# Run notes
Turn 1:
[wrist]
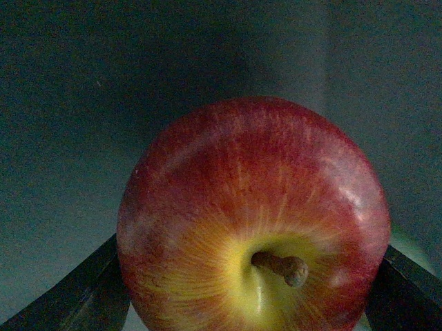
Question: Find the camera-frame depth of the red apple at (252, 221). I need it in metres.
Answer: 0.063

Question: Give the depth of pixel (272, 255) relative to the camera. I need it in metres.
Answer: 0.068

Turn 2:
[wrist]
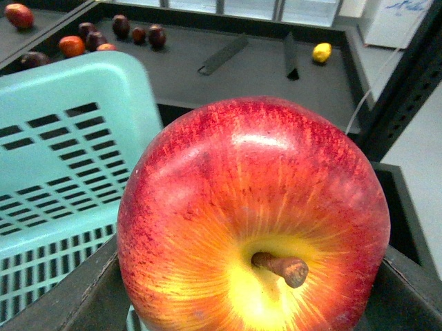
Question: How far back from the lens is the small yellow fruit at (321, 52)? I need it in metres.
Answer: 1.087

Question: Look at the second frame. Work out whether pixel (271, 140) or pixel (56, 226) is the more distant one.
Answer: pixel (56, 226)

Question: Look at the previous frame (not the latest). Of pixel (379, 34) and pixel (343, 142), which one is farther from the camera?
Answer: pixel (379, 34)

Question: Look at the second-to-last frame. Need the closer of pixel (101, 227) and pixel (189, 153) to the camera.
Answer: pixel (189, 153)

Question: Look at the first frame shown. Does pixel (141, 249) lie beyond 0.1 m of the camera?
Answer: No

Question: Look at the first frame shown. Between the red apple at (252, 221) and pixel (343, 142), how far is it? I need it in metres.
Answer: 0.031

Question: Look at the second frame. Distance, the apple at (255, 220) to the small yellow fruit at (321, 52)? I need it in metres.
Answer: 1.194

